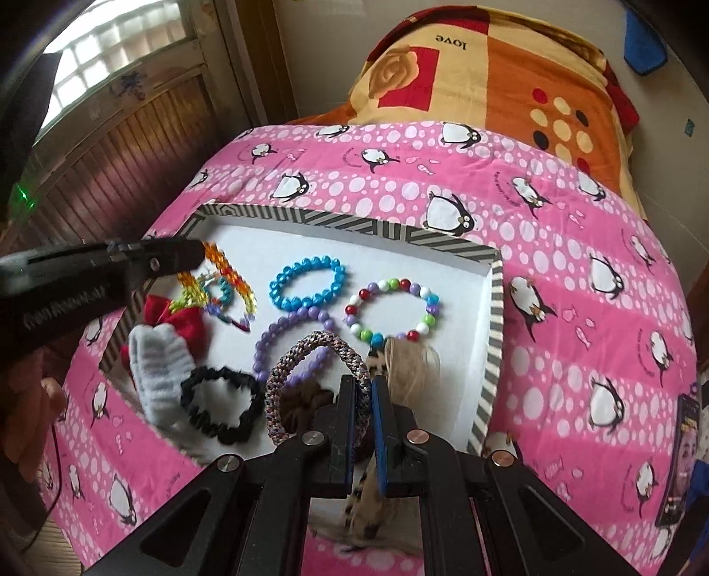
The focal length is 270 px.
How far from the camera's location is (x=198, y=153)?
460 mm

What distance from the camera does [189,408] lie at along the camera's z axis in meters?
0.159

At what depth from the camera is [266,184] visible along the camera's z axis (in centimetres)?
32.0

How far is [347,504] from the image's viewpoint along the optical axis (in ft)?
0.459

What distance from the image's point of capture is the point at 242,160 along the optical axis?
1.147 ft

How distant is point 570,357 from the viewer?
18.2 cm

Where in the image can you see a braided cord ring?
[283,368]

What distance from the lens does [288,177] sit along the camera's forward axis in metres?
0.317

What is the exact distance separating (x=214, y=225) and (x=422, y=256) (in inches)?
9.80

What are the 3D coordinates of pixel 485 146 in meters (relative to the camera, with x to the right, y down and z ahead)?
(0.160, -0.208, 0.266)

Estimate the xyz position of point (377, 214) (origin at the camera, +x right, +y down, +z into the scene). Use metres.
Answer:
(0.022, -0.104, 0.271)

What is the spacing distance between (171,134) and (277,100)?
1.012 ft

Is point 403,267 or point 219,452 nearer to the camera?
point 219,452

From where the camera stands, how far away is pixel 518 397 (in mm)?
175

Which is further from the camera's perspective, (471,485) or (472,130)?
(472,130)

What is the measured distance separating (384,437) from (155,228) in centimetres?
41.7

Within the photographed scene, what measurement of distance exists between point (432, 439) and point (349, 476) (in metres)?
0.027

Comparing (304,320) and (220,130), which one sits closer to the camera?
(304,320)
